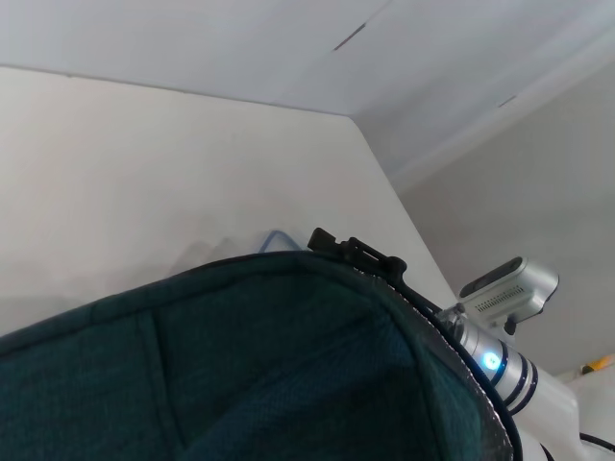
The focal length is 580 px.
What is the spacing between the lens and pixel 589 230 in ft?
4.686

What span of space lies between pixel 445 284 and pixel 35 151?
59.9 cm

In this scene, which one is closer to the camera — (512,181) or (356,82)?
(356,82)

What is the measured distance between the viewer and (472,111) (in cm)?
116.9

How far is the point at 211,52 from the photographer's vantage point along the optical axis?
522mm

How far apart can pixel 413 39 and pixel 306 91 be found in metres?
0.145

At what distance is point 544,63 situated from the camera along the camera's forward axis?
1.097 metres

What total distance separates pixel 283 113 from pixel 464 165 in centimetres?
91.9

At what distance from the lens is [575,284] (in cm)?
146.4

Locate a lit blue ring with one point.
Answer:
(493, 360)

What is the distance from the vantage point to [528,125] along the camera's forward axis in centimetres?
143.5

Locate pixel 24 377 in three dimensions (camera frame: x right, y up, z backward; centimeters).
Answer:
(-14.4, -7.6, -30.8)

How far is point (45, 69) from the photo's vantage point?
435 millimetres

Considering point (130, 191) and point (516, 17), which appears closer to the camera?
point (130, 191)

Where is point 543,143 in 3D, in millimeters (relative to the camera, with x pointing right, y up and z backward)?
(586, 218, -1430)

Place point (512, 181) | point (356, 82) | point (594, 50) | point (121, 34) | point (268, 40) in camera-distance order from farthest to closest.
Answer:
point (512, 181), point (594, 50), point (356, 82), point (268, 40), point (121, 34)

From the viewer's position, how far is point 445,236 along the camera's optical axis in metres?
1.568

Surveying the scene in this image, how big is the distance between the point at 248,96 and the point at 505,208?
103.2 centimetres
